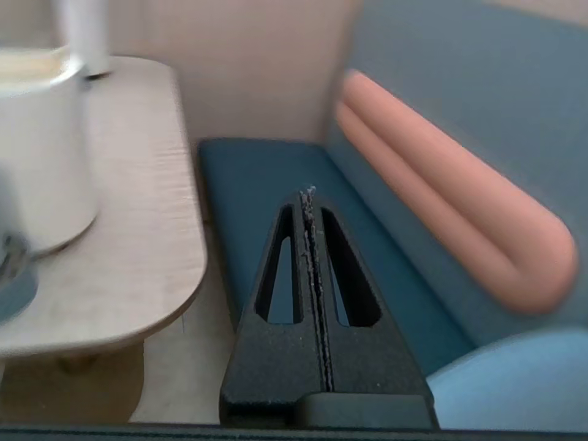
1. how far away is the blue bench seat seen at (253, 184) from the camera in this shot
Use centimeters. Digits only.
138.1
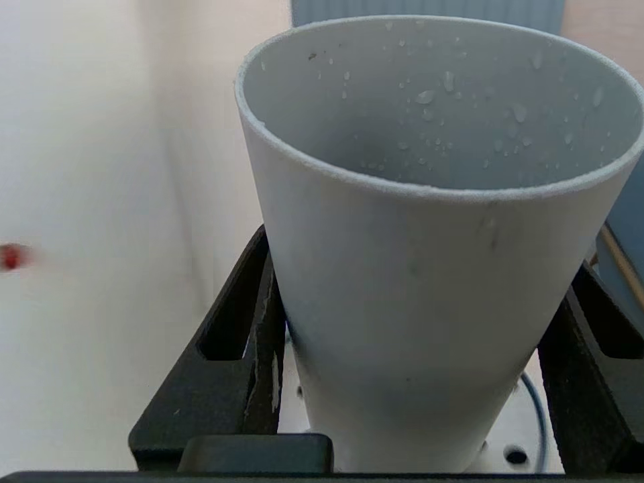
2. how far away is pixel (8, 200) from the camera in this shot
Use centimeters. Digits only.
12.6
